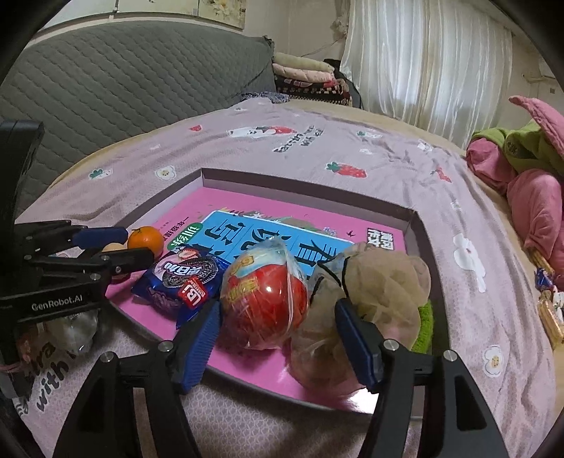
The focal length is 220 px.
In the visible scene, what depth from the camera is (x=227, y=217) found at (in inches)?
9.62

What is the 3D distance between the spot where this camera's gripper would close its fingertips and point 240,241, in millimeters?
98

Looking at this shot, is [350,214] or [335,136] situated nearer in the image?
[350,214]

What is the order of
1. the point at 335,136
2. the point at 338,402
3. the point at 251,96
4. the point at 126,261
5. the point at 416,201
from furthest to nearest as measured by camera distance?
the point at 251,96, the point at 335,136, the point at 416,201, the point at 126,261, the point at 338,402

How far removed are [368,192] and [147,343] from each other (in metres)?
0.34

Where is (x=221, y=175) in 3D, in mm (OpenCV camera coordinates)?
(-84, -101, 290)

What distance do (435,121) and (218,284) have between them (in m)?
2.84

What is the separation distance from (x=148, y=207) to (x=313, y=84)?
1782mm

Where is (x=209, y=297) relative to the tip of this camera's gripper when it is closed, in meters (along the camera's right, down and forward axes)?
(-0.048, -0.003, 0.005)

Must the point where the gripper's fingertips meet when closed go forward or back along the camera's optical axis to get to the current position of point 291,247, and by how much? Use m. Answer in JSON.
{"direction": "forward", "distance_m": 0.075}

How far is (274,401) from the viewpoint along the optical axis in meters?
0.10

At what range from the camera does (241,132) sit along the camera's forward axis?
1.615 ft

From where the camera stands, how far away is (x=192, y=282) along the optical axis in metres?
0.13

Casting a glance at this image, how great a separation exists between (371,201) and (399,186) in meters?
0.16

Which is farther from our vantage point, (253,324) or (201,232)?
(201,232)

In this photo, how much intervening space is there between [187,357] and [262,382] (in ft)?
0.21

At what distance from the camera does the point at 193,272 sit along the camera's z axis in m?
0.14

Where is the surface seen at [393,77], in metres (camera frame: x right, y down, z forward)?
(1.279, -1.916, 1.625)

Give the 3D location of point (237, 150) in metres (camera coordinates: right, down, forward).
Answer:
(-0.087, -0.197, 0.405)

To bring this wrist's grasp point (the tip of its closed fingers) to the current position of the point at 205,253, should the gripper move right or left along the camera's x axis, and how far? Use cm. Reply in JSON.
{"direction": "left", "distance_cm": 5.8}

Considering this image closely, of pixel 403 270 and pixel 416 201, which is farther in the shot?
pixel 416 201

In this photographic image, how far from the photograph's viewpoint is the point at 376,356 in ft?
0.22

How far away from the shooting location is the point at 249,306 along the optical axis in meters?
0.10

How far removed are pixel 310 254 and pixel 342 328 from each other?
0.11 m

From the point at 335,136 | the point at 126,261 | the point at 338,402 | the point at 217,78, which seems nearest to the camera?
the point at 338,402

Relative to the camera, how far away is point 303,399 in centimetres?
10.2

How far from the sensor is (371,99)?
1.90m
